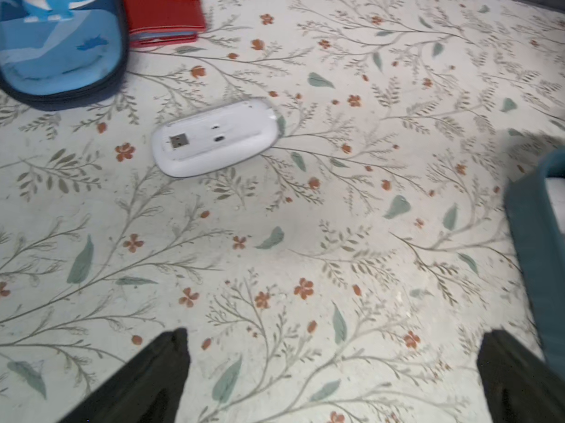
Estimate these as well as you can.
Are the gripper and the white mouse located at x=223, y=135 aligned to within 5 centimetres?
no

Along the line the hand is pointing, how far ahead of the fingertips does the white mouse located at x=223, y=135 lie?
The white mouse located at x=223, y=135: 200 millimetres.

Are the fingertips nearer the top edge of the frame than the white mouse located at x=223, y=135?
No.

